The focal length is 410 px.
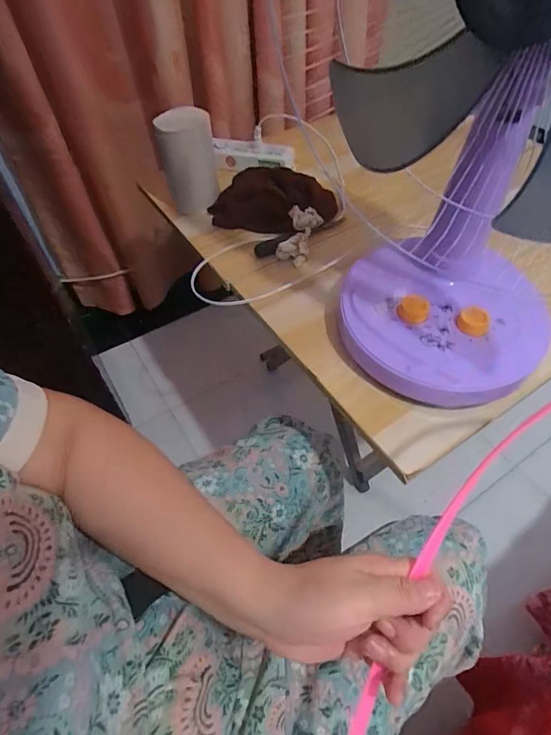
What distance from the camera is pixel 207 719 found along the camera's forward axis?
0.282m

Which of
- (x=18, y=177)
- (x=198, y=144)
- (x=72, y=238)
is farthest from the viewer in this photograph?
(x=72, y=238)

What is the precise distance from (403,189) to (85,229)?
0.777m

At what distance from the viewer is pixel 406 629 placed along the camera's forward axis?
26.1 centimetres

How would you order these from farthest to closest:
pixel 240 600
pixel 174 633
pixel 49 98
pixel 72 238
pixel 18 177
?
1. pixel 72 238
2. pixel 18 177
3. pixel 49 98
4. pixel 174 633
5. pixel 240 600

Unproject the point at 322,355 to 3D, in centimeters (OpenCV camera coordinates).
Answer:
(5.7, -1.5, 49.6)

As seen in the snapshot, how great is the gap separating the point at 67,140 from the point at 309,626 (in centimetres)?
102.8

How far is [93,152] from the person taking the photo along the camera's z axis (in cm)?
92.3

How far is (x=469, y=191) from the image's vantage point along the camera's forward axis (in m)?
0.371

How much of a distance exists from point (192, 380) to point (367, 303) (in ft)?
2.713

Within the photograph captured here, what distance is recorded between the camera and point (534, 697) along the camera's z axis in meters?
0.480

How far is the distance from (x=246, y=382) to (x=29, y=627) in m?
0.974

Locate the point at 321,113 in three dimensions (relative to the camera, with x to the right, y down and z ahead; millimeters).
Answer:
(98, -541, 881)

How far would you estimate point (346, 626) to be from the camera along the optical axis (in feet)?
0.800

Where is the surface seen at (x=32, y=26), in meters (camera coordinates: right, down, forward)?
(-0.414, -0.581, 0.705)

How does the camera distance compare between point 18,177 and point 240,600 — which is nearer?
point 240,600

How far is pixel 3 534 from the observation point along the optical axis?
226 millimetres

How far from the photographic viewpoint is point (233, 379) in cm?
120.0

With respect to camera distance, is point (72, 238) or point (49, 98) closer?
point (49, 98)

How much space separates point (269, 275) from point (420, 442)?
32.2 cm

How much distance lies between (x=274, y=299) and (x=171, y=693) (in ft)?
1.378

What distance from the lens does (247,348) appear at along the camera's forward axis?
1203mm
